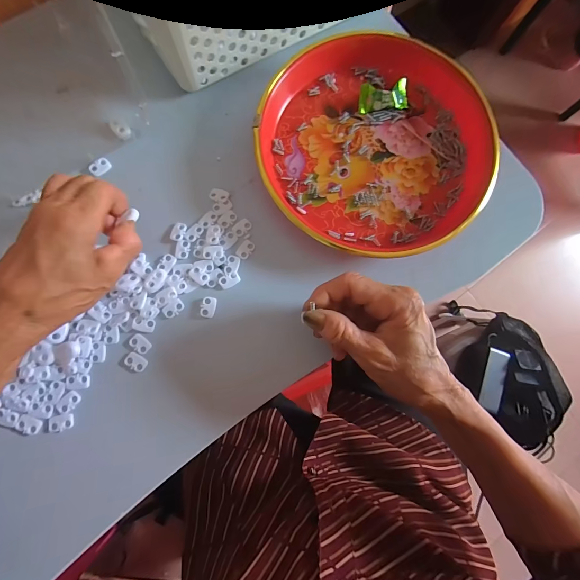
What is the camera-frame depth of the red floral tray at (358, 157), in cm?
29.4
